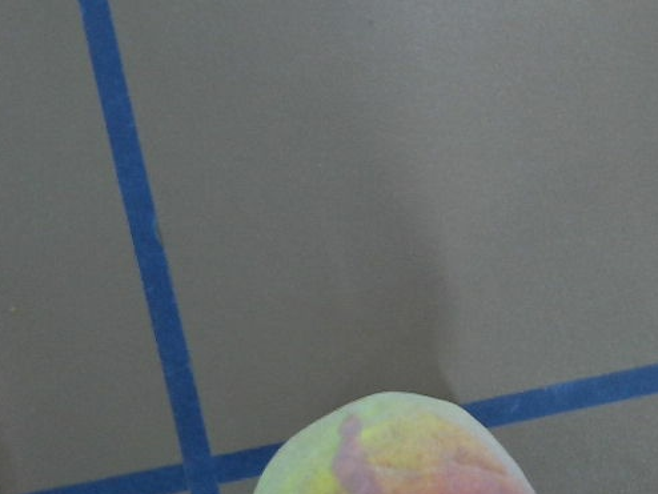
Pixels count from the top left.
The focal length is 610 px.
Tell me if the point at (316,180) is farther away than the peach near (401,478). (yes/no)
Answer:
Yes.
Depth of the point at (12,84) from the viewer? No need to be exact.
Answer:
~8 in.
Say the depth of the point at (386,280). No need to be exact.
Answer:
~8 in.
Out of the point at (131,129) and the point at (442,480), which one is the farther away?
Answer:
The point at (131,129).
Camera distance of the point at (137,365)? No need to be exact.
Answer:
~9 in.
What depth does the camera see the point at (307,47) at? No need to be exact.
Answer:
~8 in.
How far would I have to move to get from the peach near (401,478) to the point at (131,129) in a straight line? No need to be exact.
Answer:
~6 in.
